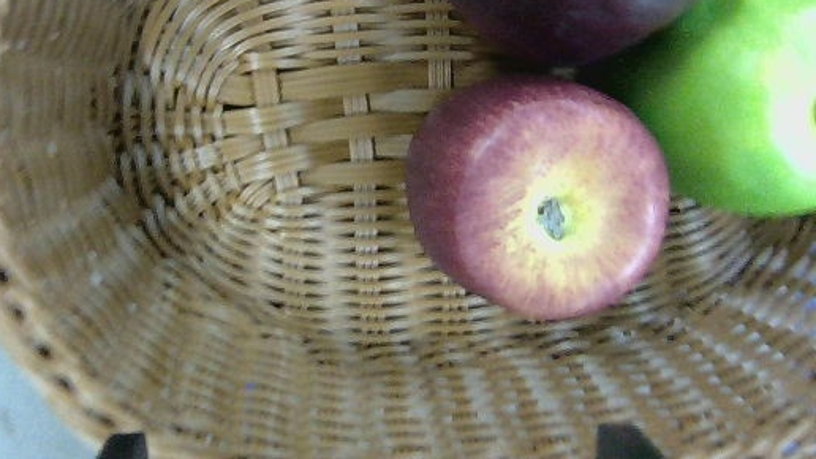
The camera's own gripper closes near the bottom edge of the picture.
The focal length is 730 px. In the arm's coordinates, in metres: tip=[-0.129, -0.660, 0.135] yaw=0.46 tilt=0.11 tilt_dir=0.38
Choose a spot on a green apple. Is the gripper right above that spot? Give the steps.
Green apple: pixel (718, 84)
Where the gripper would land: (314, 309)
Error right in the picture ≈ 0.108 m
Error up in the picture ≈ 0.079 m
Picture right, in the arm's axes = (cos(yaw), sin(yaw)) = (cos(0.46), sin(0.46)) = (0.896, 0.444)
Picture up, in the arm's axes = (-sin(yaw), cos(yaw)) = (-0.444, 0.896)
Move = error right · picture right + error up · picture up = 0.108 · (0.896, 0.444) + 0.079 · (-0.444, 0.896) = (0.062, 0.119) m
Target = tip + move = (-0.129, -0.660) + (0.062, 0.119) = (-0.067, -0.541) m
Distance to move = √(0.062² + 0.119²) = 0.134 m
Lined up (within 0.02 m)? 0.134 ≥ 0.02, so no
